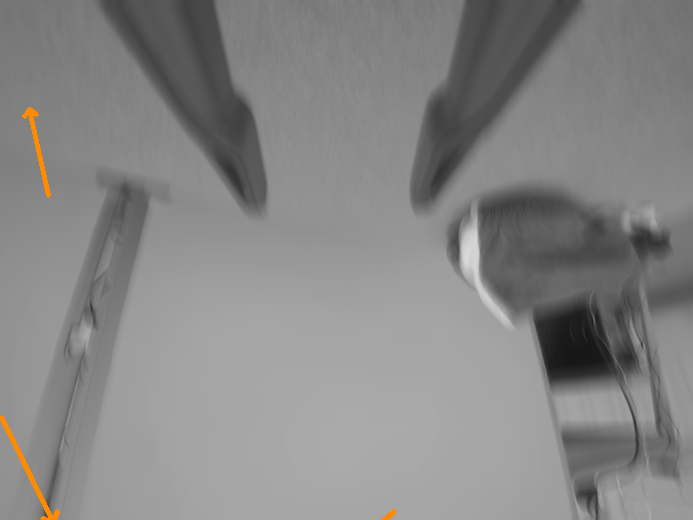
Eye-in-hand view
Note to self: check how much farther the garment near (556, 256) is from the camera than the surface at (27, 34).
The garment near (556, 256) is 208 mm farther back.
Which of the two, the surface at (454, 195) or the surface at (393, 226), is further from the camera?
The surface at (393, 226) is farther.
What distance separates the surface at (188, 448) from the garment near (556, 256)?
I get 540 mm.
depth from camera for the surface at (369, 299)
Estimated at 735 mm.
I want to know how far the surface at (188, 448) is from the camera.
Depth: 501 mm.
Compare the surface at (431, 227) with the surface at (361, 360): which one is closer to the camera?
I'd say the surface at (431, 227).
